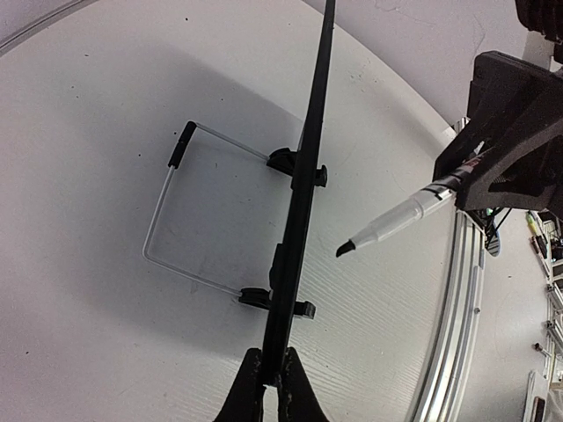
Input: point [342, 161] vs point [47, 167], which is further away
Output: point [342, 161]
Input: how far away is point [44, 207] from point [140, 229]
Output: approximately 99 millimeters
Input: Camera-wise, point [44, 207] or point [180, 171], which is closer?
Output: point [44, 207]
Input: Camera distance of point [140, 229]?
Output: approximately 257 millimeters
Input: How far are point [180, 171] and point [342, 161] from each other?
Output: approximately 217 millimeters
